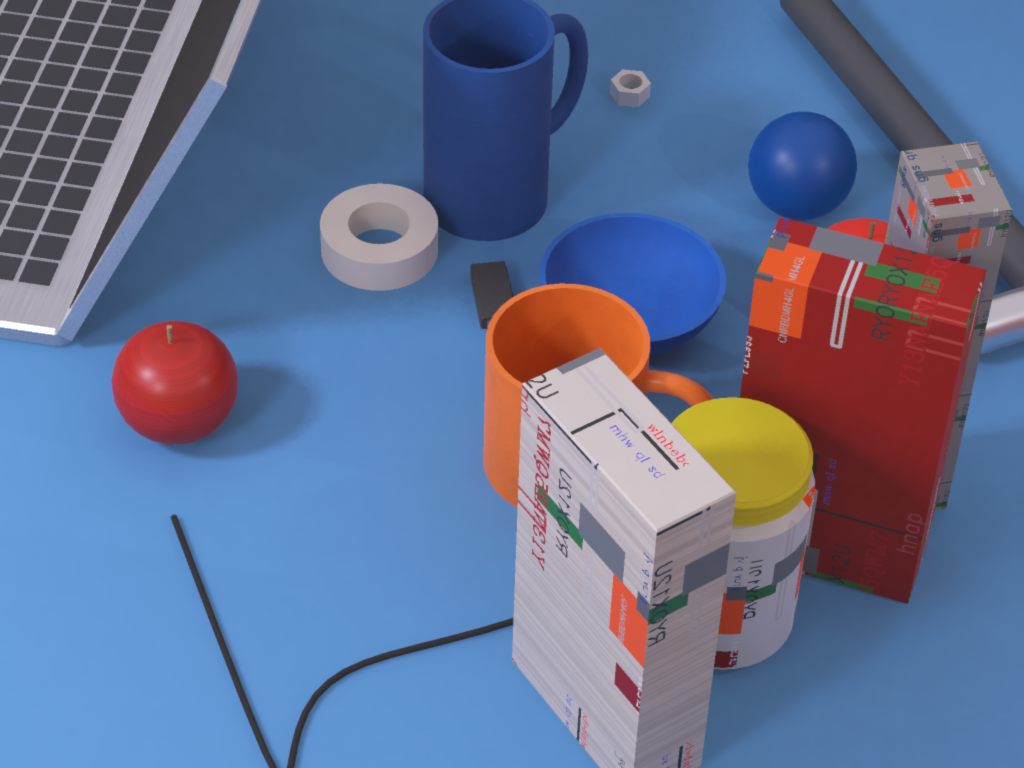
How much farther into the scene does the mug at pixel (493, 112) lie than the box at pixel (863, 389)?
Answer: Roughly 0.18 m.
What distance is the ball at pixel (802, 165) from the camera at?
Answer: Roughly 1.31 m.
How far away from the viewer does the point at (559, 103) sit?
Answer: Roughly 1.35 m.
